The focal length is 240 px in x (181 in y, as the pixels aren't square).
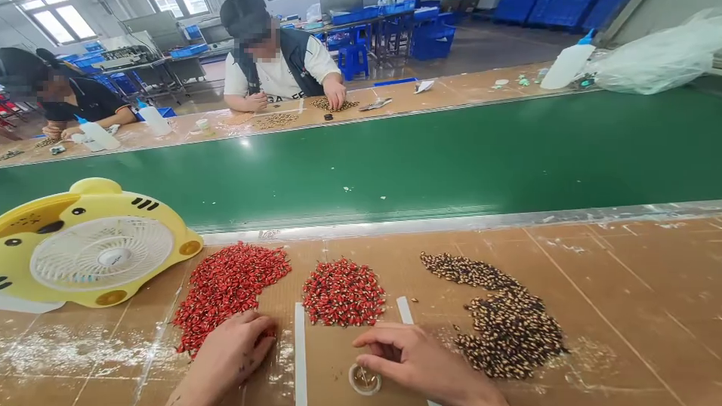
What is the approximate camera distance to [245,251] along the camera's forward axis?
1.495 ft

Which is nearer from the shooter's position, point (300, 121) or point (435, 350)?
point (435, 350)

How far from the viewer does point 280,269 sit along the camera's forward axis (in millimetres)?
440

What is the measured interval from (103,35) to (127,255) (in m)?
6.082

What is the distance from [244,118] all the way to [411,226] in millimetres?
961

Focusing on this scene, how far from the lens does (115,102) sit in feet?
3.526

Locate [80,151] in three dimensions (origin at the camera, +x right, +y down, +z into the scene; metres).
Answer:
(-1.402, -0.341, 0.863)

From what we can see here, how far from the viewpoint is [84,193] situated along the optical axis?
0.811 feet

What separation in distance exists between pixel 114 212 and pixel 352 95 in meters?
1.130

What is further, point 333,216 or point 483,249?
point 333,216

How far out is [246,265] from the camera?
1.407ft

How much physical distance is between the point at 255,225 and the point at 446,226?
1.454 feet

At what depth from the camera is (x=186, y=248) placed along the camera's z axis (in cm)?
42.1

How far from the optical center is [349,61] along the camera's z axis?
9.559 ft

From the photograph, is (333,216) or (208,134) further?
(208,134)

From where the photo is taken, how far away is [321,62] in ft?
3.388

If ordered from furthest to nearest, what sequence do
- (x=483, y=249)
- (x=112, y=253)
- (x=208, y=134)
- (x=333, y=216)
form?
(x=208, y=134)
(x=333, y=216)
(x=483, y=249)
(x=112, y=253)

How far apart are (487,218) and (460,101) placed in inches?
27.15

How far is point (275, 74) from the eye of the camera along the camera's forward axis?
106.1cm

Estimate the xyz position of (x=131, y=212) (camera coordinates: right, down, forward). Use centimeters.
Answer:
(-36.2, 2.1, 29.8)

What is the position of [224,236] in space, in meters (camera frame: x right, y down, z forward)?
(-0.317, 0.106, 0.498)

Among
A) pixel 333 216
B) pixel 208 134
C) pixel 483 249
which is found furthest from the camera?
pixel 208 134

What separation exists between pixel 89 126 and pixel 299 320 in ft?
4.153
